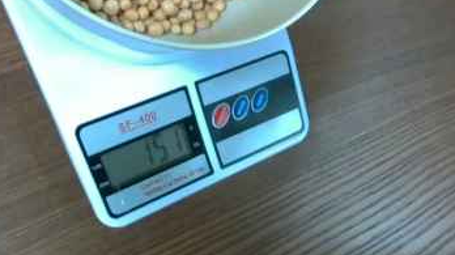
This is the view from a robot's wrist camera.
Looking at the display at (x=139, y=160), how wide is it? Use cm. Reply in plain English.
The breadth of the display at (x=139, y=160) is about 2.0 centimeters.
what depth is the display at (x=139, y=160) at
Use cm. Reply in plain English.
The display at (x=139, y=160) is at a depth of 24.0 centimeters.
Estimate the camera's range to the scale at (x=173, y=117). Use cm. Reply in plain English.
The scale at (x=173, y=117) sits 24.3 centimeters from the camera.
